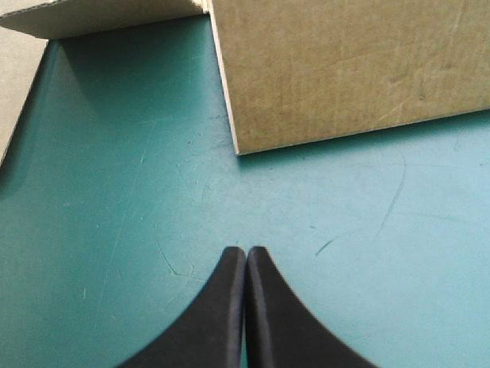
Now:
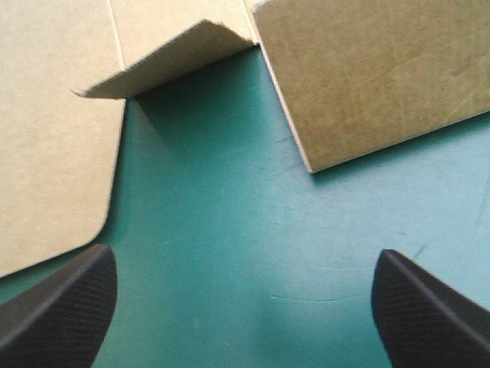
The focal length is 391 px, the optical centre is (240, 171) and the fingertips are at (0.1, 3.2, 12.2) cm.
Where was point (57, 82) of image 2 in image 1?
out of view
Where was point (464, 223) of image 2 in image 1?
[369, 225]
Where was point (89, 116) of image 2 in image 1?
[1, 51]
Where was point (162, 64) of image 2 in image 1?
[97, 8]
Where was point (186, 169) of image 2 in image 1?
[105, 129]
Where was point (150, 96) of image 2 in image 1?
[77, 43]
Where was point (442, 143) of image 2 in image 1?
[365, 147]
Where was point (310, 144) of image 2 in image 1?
[243, 125]
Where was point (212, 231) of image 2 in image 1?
[121, 199]
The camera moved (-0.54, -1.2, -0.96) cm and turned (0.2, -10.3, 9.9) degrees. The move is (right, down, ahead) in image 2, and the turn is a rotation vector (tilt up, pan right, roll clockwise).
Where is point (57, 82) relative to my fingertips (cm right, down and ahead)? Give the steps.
Match in image 1: out of view, so can't triangulate
Depth by eye: about 30.3 cm
Right of the camera = (x - centre x) * depth / focal length = (57 - 240) * 30.3 / 391 = -14.2 cm
Down from the camera = (y - centre y) * depth / focal length = (82 - 171) * 30.3 / 391 = -6.9 cm
Offset = (right, down, depth) - fingertips = (-14.2, -6.9, 30.3) - (0.1, 3.2, 12.2) = (-14.3, -10.1, 18.1) cm
Is that point where the fingertips would close? no
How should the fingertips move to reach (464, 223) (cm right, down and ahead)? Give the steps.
Match in image 1: (369, 225)
Lens distortion: small
Corrected for the turn = (369, 225) rotated by (-0.2, 10.3, -9.9) degrees = (461, 200)
Disparity in y = 200 - 223 = -23 px
Pixels from centre = 200 - 171 = 29 px
Depth = (focal length * move down - pixels from centre * move ahead) / disparity = (391 * (-1.2) - 29 * (-0.96)) / (-23) = (-469.2 - (-27.84)) / (-23) = -441.36 / (-23) = 19.2 cm
Right of the camera: about 10.8 cm
Down from the camera: about 2.5 cm
Offset = (right, down, depth) - fingertips = (10.8, 2.5, 19.2) - (0.1, 3.2, 12.2) = (10.7, -0.7, 7.0) cm
Is that point where the fingertips would close? no
